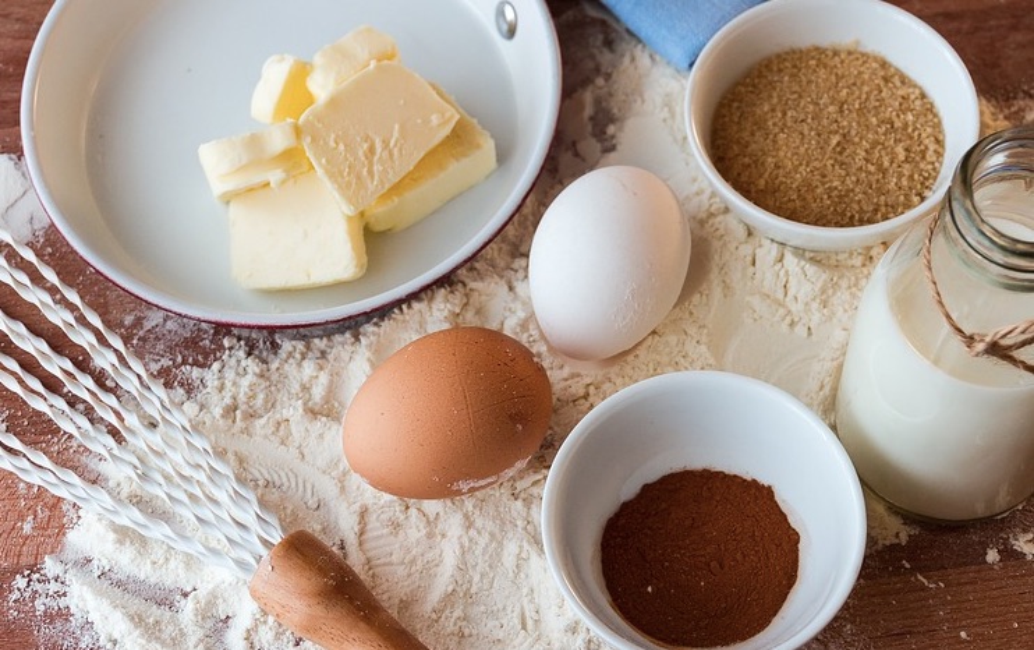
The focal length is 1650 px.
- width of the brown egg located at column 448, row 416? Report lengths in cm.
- 4.2 centimetres
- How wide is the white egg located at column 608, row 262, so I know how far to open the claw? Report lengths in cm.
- 4.2 centimetres
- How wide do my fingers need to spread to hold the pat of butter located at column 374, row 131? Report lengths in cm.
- 3.2 centimetres
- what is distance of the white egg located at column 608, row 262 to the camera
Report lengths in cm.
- 43.7 centimetres
